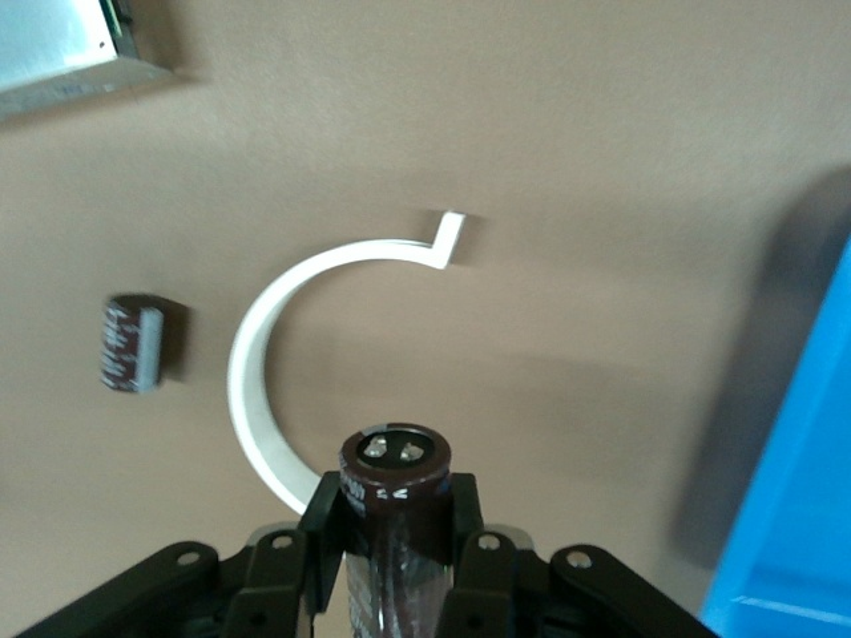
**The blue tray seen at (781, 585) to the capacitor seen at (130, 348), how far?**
14.5 inches.

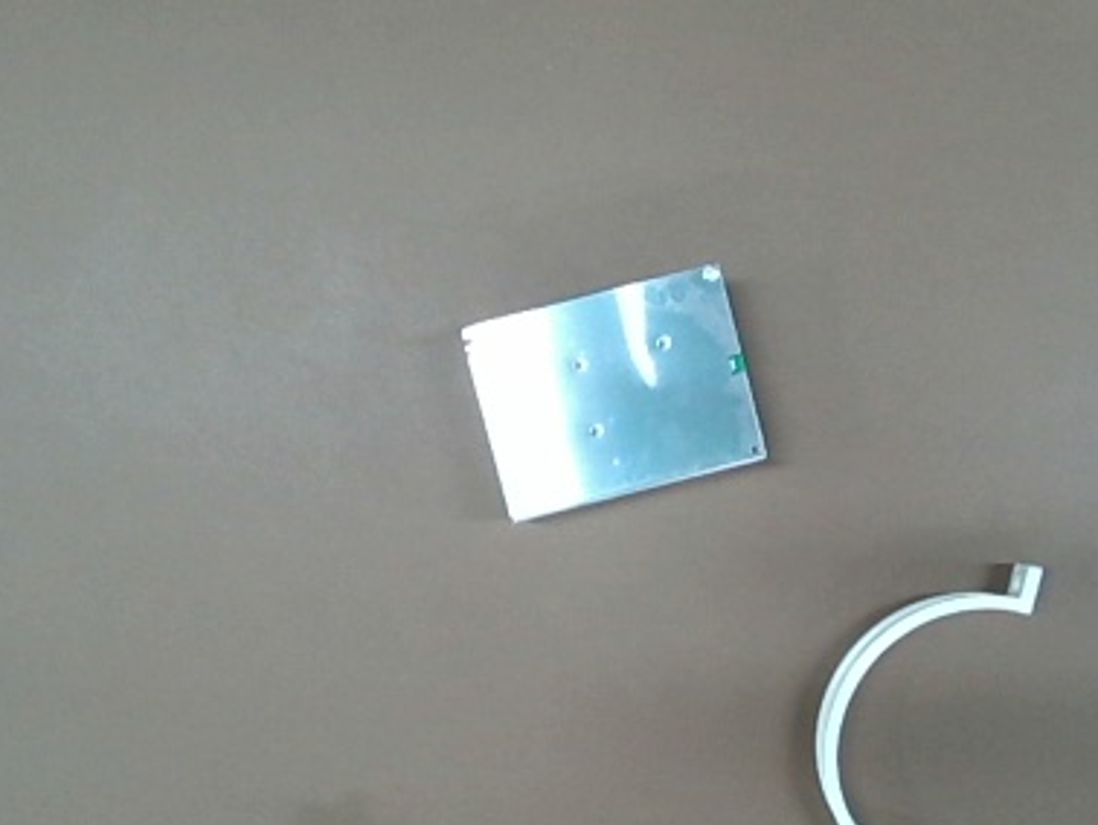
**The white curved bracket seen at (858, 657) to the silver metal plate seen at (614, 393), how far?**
7.3 inches.

